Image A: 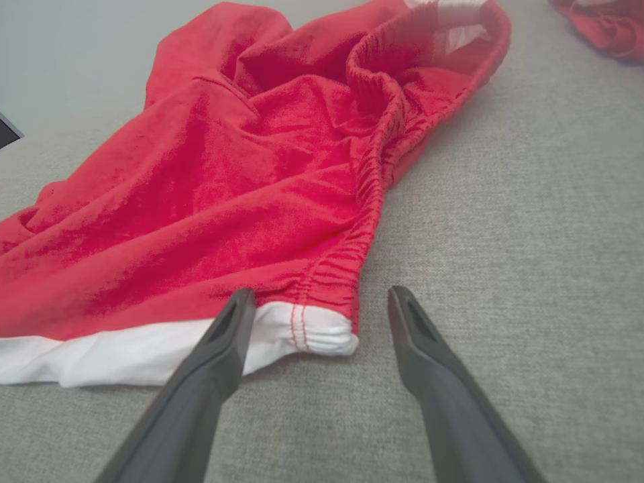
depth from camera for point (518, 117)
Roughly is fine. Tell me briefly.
Around 6 in.

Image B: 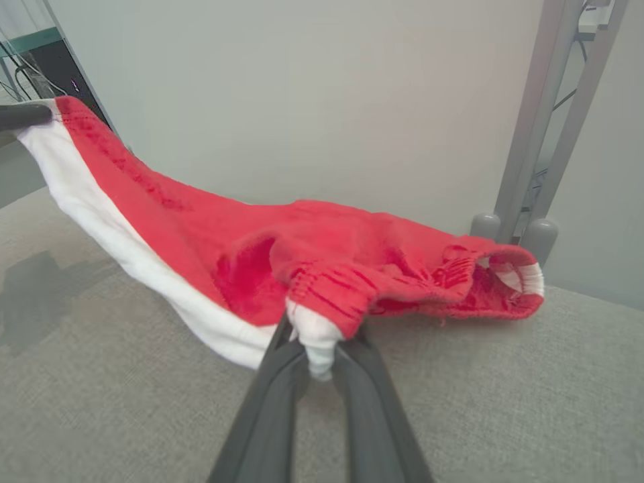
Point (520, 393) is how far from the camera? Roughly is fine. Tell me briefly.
The camera is 8 in from point (520, 393).

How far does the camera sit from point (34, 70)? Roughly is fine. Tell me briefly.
That's 39 in.

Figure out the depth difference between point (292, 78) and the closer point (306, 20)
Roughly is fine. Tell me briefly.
Around 3 in deeper.

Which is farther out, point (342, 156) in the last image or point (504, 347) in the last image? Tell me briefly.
Point (342, 156) in the last image, I'd say.

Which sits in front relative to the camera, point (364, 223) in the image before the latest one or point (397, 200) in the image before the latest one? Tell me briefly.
The nearer one is point (364, 223) in the image before the latest one.

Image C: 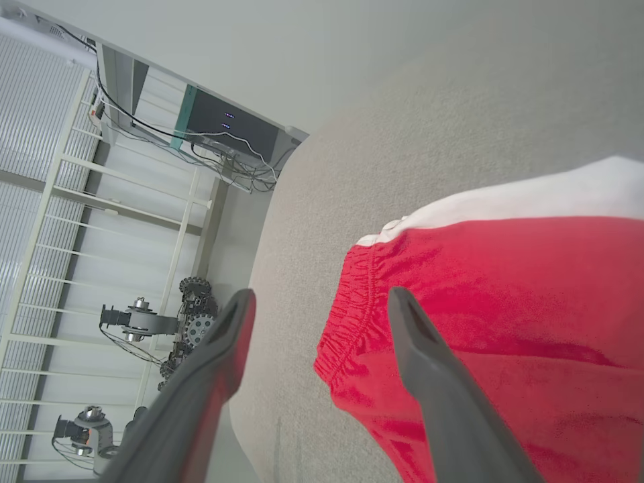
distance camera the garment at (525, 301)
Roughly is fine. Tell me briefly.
Its depth is about 5 in.

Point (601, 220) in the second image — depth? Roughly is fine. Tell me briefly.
The depth is 15 in.

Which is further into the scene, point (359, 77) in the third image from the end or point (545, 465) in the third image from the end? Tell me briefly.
I think point (359, 77) in the third image from the end.

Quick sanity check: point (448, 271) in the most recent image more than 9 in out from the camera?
No

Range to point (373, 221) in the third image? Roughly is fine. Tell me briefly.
Close to 12 in.

